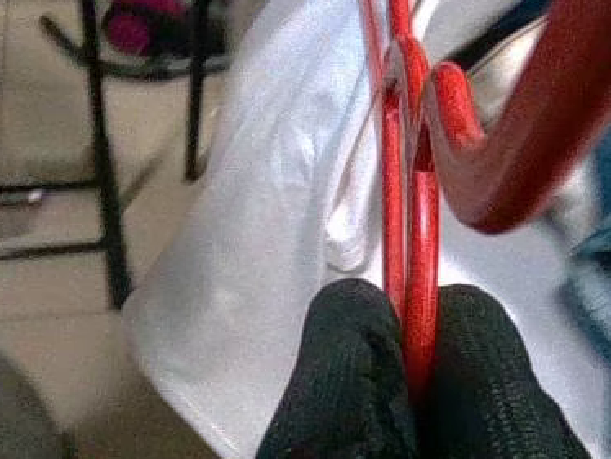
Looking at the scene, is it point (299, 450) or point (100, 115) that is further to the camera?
point (100, 115)

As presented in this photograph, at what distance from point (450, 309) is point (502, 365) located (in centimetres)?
1.3

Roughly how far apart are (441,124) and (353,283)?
0.026 m

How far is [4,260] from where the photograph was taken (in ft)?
3.346

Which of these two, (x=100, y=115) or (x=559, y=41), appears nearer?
(x=559, y=41)

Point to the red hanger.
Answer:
(405, 131)

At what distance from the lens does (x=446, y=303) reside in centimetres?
8.3

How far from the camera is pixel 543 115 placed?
2.18 inches

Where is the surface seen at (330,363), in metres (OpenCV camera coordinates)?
(0.003, 0.014, 0.069)

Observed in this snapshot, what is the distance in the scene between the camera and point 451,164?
0.208 ft

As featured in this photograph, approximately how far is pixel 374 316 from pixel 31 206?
1.106 metres

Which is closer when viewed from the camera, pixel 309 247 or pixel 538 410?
pixel 538 410

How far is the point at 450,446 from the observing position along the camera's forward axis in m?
0.064

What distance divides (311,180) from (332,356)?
0.166 m

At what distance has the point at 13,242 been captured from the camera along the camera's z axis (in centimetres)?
104.9

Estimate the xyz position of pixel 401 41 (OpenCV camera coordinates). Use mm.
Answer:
(17, -34, 121)

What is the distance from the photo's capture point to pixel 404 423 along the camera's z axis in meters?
0.064

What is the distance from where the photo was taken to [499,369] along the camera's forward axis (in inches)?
2.69
